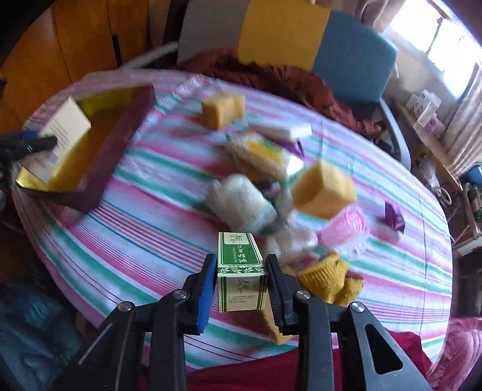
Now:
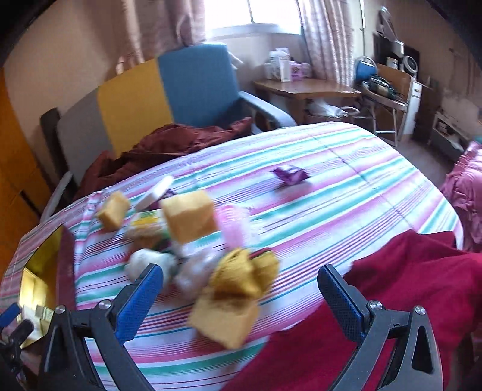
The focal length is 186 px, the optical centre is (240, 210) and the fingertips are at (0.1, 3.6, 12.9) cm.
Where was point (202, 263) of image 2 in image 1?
[303, 244]
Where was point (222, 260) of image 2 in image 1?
[327, 260]
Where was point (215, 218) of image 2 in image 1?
[340, 212]
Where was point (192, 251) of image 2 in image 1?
[294, 219]
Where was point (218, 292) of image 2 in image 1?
[299, 283]
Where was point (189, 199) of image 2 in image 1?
[344, 183]
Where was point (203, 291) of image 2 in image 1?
[284, 270]
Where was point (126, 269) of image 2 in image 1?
[214, 187]
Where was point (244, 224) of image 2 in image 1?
[358, 238]
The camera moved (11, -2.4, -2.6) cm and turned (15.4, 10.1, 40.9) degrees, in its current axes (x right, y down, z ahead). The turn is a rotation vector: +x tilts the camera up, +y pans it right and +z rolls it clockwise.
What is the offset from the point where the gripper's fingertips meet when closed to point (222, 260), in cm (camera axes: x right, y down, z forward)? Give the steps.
Match in image 1: (327, 260)
Lens distortion: too large to triangulate
Depth by eye ≈ 20.3 cm
Right of the camera ≈ -1.9 cm
Down from the camera ≈ 5.7 cm
Offset = (right, down, depth) - fingertips = (-1.9, 5.7, 20.3) - (0.1, 3.6, 12.9) = (-2.0, 2.1, 7.4) cm
Between the fingers? no
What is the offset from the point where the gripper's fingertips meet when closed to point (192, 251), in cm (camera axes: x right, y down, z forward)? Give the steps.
Match in image 1: (294, 219)
Lens distortion: small
Corrected for the turn = (294, 219) rotated by (-15.4, -10.1, -40.9) degrees = (273, 239)
Disparity in x = 273 - 192 = 81 px
Pixels from centre = 273 - 240 = 33 px
Depth = (focal length × move right - pixels from centre × move ahead) / disparity = (186 × 11 - 33 × (-2.6)) / 81 = (2046 - (-85.8)) / 81 = 2131.8 / 81 = 26.3 cm
Right of the camera ≈ -7.1 cm
Down from the camera ≈ 6.1 cm
Offset = (right, down, depth) - fingertips = (-7.1, 6.1, 26.3) - (0.1, 3.6, 12.9) = (-7.2, 2.5, 13.4) cm
Between the fingers? no
